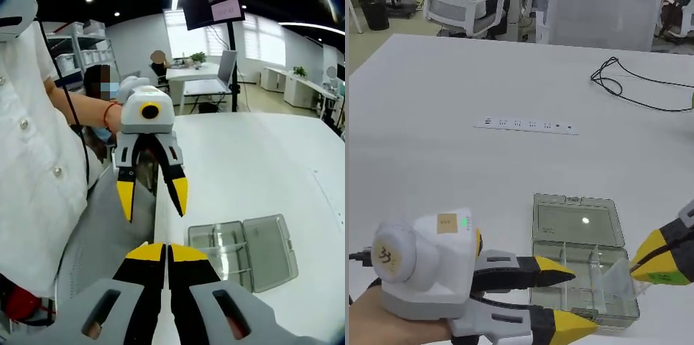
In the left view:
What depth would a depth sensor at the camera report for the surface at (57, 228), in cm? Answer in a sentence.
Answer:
By my estimate, the surface at (57, 228) is 15.4 centimeters from the camera.
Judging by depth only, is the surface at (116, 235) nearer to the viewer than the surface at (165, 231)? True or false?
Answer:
true
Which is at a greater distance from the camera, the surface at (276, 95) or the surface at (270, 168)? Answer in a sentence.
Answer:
Comparing the surface at (276, 95) with the surface at (270, 168), the object at greater depth is the surface at (276, 95).
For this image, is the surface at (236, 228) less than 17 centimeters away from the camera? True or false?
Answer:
false
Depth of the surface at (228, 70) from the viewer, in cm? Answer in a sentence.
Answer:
Relative to the camera, the surface at (228, 70) sits at a depth of 67.1 centimeters.
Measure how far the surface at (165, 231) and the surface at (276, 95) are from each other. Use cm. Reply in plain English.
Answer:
Straight-line distance, the surface at (165, 231) to the surface at (276, 95): 467.0 centimeters.
